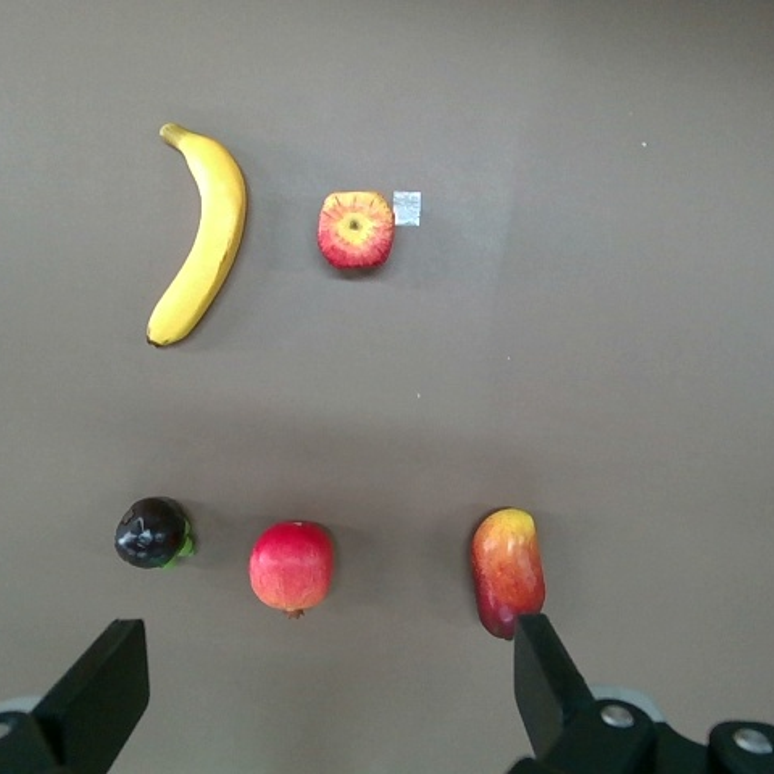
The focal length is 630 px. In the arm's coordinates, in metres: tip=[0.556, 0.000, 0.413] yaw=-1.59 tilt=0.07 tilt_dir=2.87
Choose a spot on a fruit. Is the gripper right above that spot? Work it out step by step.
Fruit: pixel (503, 552)
Where the gripper would land: (371, 389)
Offset right in the picture ≈ 0.115 m
Offset up in the picture ≈ -0.142 m
Picture right, in the arm's axes = (cos(yaw), sin(yaw)) = (cos(-1.59), sin(-1.59)) = (-0.019, -1.000)
Picture up, in the arm's axes = (-sin(yaw), cos(yaw)) = (1.000, -0.019)
Move = offset right * picture right + offset up * picture up = 0.115 * (-0.019, -1.000) + (-0.142) * (1.000, -0.019) = (-0.144, -0.112) m
New position = tip + move = (0.556, 0.000) + (-0.144, -0.112) = (0.412, -0.112) m
Length of the move = sqrt((-0.144)^2 + (-0.112)^2) = 0.182 m
Lined up (within 0.02 m)? 0.182 >= 0.02, so no
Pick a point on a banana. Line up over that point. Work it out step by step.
Banana: pixel (184, 302)
Where the gripper would land: (371, 389)
Offset right in the picture ≈ -0.160 m
Offset up in the picture ≈ 0.083 m
Picture right, in the arm's axes = (cos(yaw), sin(yaw)) = (cos(-1.59), sin(-1.59)) = (-0.019, -1.000)
Picture up, in the arm's axes = (-sin(yaw), cos(yaw)) = (1.000, -0.019)
Move = offset right * picture right + offset up * picture up = -0.160 * (-0.019, -1.000) + 0.083 * (1.000, -0.019) = (0.086, 0.158) m
New position = tip + move = (0.556, 0.000) + (0.086, 0.158) = (0.642, 0.158) m
Length of the move = sqrt(0.086^2 + 0.158^2) = 0.180 m
Lined up before the move (within 0.02 m)? 0.180 >= 0.02, so no
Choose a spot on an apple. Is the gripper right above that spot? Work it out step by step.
Apple: pixel (357, 218)
Where the gripper would land: (371, 389)
Offset right in the picture ≈ -0.008 m
Offset up in the picture ≈ 0.147 m
Picture right, in the arm's axes = (cos(yaw), sin(yaw)) = (cos(-1.59), sin(-1.59)) = (-0.019, -1.000)
Picture up, in the arm's axes = (-sin(yaw), cos(yaw)) = (1.000, -0.019)
Move = offset right * picture right + offset up * picture up = -0.008 * (-0.019, -1.000) + 0.147 * (1.000, -0.019) = (0.147, 0.005) m
New position = tip + move = (0.556, 0.000) + (0.147, 0.005) = (0.703, 0.005) m
Length of the move = sqrt(0.147^2 + 0.005^2) = 0.147 m
Lined up (within 0.02 m)? 0.147 >= 0.02, so no
